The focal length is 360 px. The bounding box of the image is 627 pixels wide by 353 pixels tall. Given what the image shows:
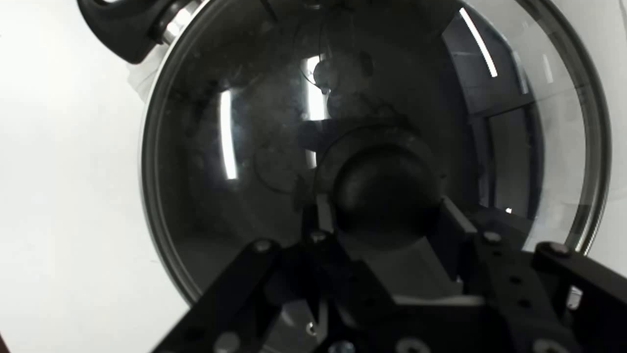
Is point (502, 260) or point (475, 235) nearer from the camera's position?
point (502, 260)

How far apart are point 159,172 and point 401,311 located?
0.17 m

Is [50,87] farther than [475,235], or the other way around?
[50,87]

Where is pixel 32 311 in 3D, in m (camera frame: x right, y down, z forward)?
(-0.275, 0.130, 0.349)

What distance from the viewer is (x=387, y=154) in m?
0.15

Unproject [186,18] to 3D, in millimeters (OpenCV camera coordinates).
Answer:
(-76, -94, 213)

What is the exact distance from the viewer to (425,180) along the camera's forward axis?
15.1 centimetres

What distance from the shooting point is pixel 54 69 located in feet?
0.99

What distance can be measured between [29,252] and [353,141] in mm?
346

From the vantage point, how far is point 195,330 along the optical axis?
84 mm

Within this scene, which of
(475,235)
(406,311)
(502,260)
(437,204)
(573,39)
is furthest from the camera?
(573,39)

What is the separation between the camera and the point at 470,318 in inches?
3.62

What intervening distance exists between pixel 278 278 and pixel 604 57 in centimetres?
34.2

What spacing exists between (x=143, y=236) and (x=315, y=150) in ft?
0.70

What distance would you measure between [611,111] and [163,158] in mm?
361

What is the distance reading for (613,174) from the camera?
1.057 feet

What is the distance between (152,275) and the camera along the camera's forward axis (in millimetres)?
341

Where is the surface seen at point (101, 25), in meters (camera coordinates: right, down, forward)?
(-0.121, -0.087, 0.204)

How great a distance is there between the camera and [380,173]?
0.15m

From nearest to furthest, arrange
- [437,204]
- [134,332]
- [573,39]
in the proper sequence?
[437,204], [573,39], [134,332]

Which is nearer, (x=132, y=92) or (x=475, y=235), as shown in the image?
(x=475, y=235)

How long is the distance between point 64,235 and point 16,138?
0.09m

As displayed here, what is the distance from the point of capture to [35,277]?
1.124 ft
